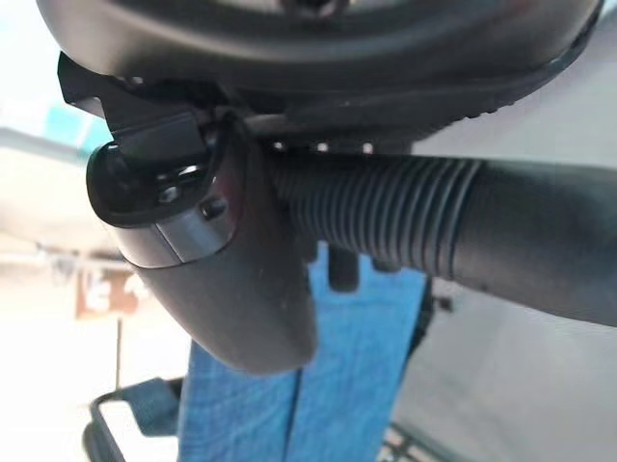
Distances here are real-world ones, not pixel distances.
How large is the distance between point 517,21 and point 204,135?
0.200 feet

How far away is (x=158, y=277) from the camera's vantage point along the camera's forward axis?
72 mm

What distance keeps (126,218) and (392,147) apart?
0.276ft

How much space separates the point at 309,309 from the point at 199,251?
0.162ft

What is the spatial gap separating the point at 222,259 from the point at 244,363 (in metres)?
0.05

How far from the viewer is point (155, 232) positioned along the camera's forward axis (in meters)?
0.06

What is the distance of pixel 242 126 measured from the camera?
0.07m

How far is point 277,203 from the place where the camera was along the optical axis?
79 mm

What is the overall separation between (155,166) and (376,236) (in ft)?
0.18

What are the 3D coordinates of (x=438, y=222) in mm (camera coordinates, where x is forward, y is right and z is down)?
(66, 30, -4)

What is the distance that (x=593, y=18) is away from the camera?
0.06m

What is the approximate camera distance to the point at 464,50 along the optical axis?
1.91 inches

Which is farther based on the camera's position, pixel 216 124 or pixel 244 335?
pixel 244 335

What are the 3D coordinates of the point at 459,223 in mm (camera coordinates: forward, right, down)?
(64, 34, -4)

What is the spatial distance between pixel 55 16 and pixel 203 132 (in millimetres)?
28

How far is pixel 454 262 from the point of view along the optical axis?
65 millimetres

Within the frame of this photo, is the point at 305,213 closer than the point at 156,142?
No

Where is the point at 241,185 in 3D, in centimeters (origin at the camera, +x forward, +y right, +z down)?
(6.6, -1.5, -1.3)

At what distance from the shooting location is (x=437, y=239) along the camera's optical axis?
6.6cm

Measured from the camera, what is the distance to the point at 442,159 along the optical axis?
0.221 feet
